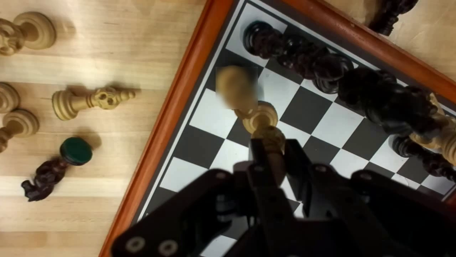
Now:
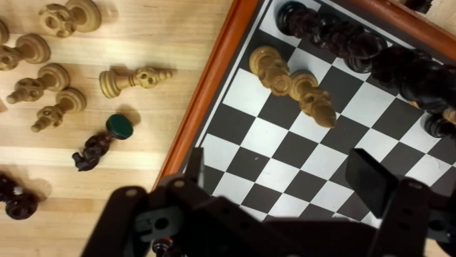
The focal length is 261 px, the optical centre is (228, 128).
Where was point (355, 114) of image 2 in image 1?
[325, 135]
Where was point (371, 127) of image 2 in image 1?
[341, 148]
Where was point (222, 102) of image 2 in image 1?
[189, 123]
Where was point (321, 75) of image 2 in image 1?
[290, 95]
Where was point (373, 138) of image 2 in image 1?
[343, 159]
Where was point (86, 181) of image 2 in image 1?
[38, 212]
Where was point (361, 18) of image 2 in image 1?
[327, 39]
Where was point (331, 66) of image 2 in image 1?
[300, 86]
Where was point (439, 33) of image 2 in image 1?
[401, 55]
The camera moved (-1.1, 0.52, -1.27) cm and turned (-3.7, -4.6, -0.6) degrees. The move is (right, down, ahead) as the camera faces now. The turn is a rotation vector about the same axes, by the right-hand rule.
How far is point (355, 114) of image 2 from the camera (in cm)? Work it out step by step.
In image 1: (325, 135)
Lens distortion: small
Without the rotation = (325, 135) rotated by (3.7, 4.6, 0.6) degrees = (350, 119)
Parallax in x = 350 - 355 = -5 px, too small to triangulate
Depth ≈ 27.3 cm
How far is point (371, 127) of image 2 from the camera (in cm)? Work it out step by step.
In image 1: (341, 148)
Lens distortion: small
Without the rotation = (341, 148) rotated by (3.7, 4.6, 0.6) degrees = (366, 133)
Parallax in y = 133 - 127 = 6 px, too small to triangulate
Depth ≈ 28.0 cm
